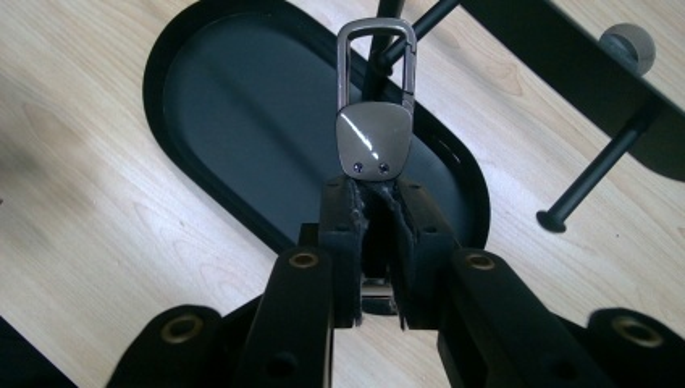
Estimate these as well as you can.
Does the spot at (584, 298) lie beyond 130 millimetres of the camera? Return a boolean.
True
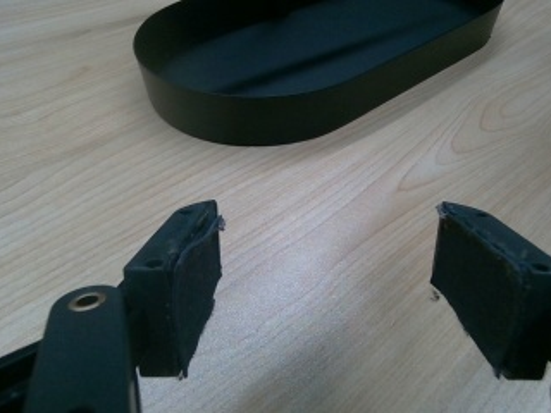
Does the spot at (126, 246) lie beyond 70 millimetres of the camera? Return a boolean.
True
